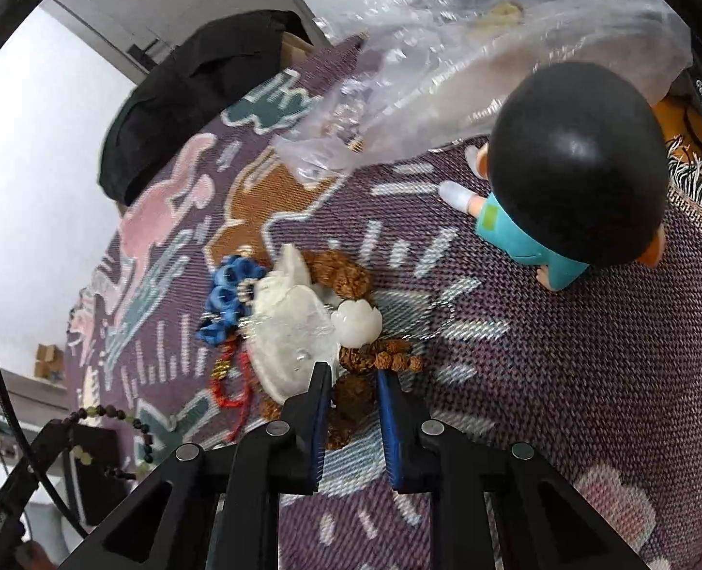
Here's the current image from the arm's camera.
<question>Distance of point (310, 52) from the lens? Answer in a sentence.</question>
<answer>Point (310, 52) has a depth from the camera of 15.9 inches.</answer>
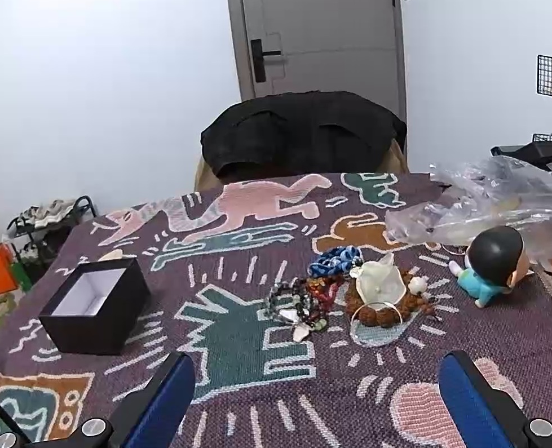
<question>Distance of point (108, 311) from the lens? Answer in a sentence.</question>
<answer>Point (108, 311) has a depth from the camera of 13.4 inches.</answer>
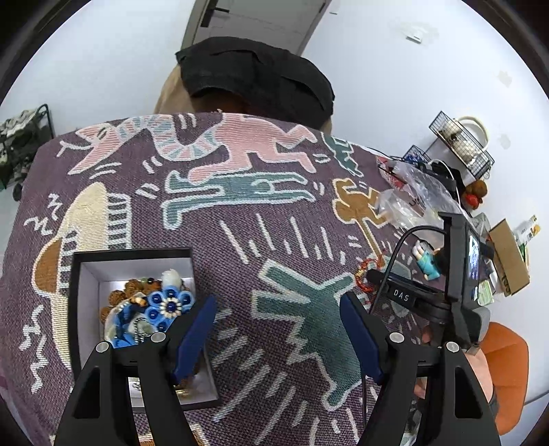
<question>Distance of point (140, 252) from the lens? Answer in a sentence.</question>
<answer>Point (140, 252) has a depth from the camera of 5.3 inches.</answer>
